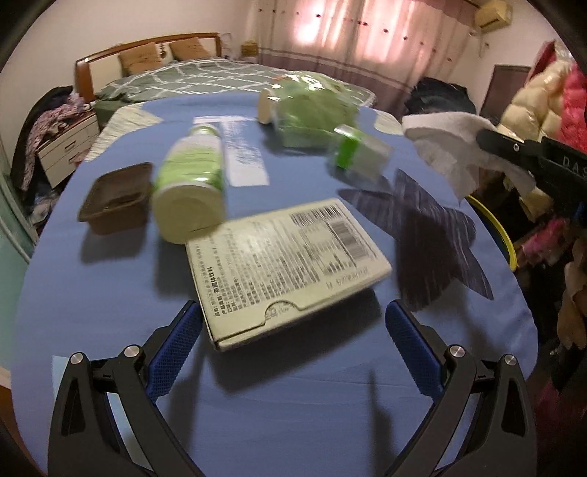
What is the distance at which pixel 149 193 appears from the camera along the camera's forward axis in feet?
0.52

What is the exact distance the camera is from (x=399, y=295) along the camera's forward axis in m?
0.16

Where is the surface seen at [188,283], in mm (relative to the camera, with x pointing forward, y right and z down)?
(140, -69, 28)

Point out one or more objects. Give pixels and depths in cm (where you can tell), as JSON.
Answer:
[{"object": "table", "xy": [293, 403], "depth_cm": 10.3}, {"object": "flat paper box", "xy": [282, 264], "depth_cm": 12.8}, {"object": "nightstand", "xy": [62, 146]}, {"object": "small green can", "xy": [360, 156], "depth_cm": 24.0}, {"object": "green plastic bag", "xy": [312, 109], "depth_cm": 25.5}, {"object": "brown plastic tray", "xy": [117, 198], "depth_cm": 17.4}]

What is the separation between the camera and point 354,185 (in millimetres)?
244

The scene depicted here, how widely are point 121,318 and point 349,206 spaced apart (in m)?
0.22

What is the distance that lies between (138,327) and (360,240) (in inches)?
6.23

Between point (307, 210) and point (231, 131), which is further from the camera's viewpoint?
point (231, 131)

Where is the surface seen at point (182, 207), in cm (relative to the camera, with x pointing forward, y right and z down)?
(13.0, -6.9, -2.2)

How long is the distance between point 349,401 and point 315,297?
0.229 feet

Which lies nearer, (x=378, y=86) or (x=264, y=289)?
(x=264, y=289)

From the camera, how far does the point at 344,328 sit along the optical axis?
138 mm

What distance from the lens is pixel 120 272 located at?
0.13 m

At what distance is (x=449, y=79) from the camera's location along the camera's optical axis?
1778 millimetres

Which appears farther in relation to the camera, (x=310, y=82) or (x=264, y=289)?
(x=310, y=82)

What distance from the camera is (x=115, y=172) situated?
0.16 meters

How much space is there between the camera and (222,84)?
1.18m

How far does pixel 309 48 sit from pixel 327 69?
0.42 m
